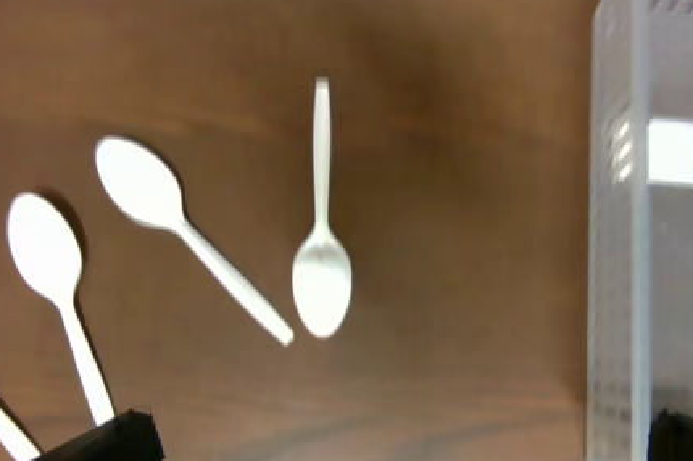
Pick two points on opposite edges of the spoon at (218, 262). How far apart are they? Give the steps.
Physical size ≈ 17.6 cm
Opposite edges: (98, 143), (292, 336)
Apparent size = √((292 - 98)² + (336 - 143)²) = 274 px
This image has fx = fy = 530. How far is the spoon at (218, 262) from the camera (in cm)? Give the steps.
Depth = focal length · physical size / apparent size = 530 · 17.6 / 274 = 34.0 cm
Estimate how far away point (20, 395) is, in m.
0.312
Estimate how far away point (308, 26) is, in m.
0.365
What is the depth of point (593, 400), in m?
0.322
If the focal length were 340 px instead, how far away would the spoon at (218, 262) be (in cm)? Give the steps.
Depth = focal length · physical size / apparent size = 340 · 17.6 / 274 = 21.8 cm
